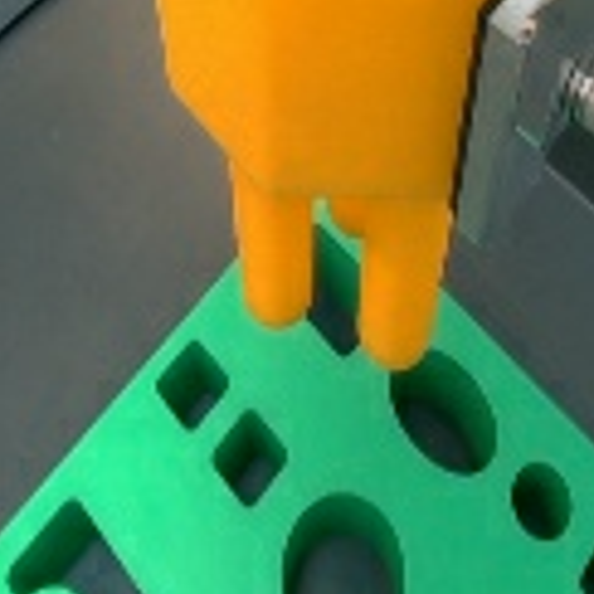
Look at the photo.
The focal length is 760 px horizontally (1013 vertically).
range to point <411, 245> (centimeters) = 17
depth to point <581, 31> (centimeters) = 10
distance from camera to point <460, 65> (centimeters) = 12
